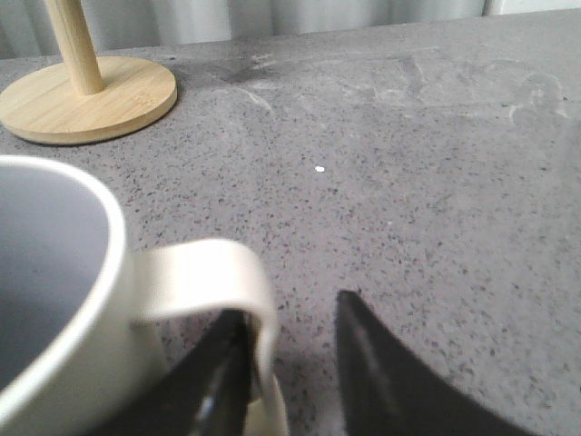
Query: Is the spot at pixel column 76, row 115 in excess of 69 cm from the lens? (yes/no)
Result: no
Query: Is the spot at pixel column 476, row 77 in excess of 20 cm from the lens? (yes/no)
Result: yes
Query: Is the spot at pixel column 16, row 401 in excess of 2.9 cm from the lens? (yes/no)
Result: yes
